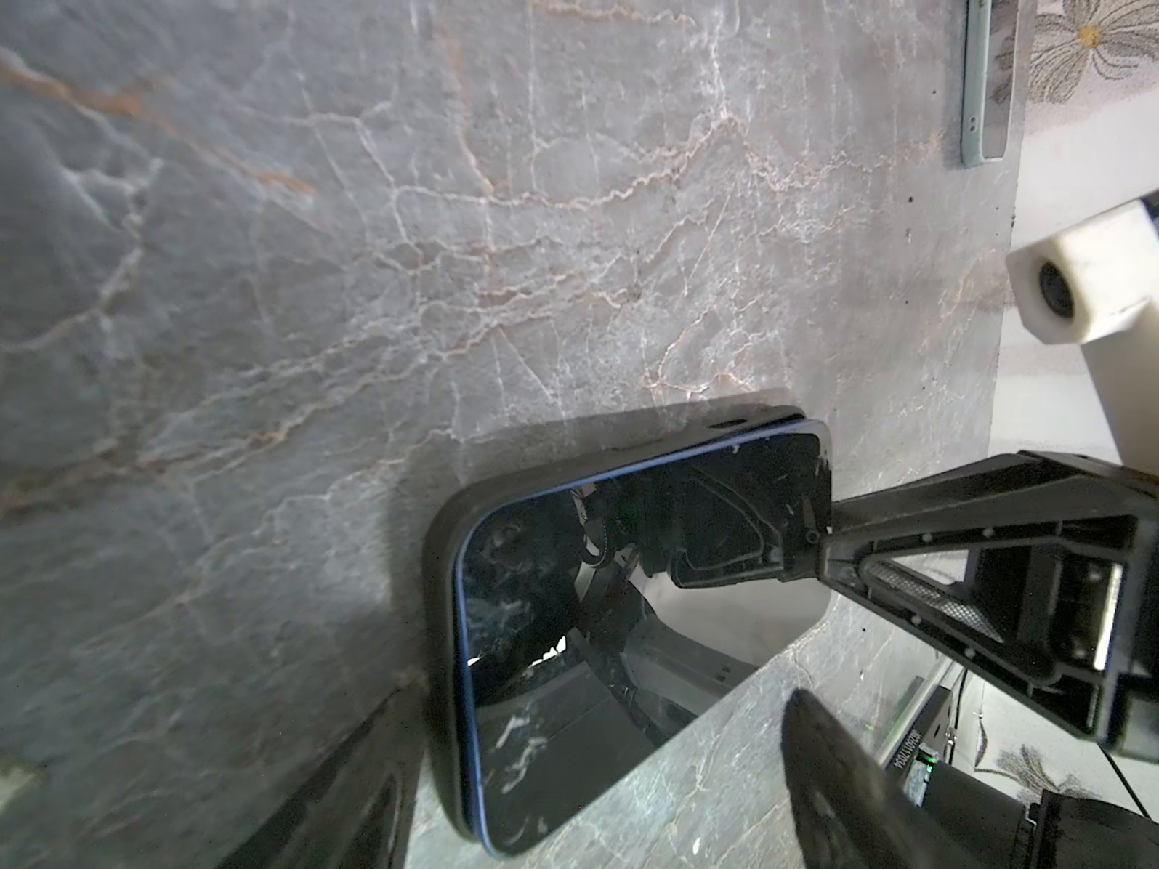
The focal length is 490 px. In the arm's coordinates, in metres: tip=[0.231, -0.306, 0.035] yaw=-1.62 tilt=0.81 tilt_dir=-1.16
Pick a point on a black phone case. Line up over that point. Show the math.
Black phone case: at (490, 495)
Where the gripper would land: (535, 668)
Error right in the picture ≈ -0.008 m
Error up in the picture ≈ 0.038 m
Picture right, in the arm's axes = (cos(yaw), sin(yaw)) = (cos(-1.62), sin(-1.62)) = (-0.049, -0.999)
Picture up, in the arm's axes = (-sin(yaw), cos(yaw)) = (0.999, -0.049)
Move = error right × picture right + error up × picture up = -0.008 × (-0.049, -0.999) + 0.038 × (0.999, -0.049) = (0.038, 0.006) m
Goal = tip + move = (0.231, -0.306) + (0.038, 0.006) = (0.269, -0.300) m
Length of the move = √(0.038² + 0.006²) = 0.038 m
Lined up before moving (within 0.02 m)? 0.038 ≥ 0.02, so no
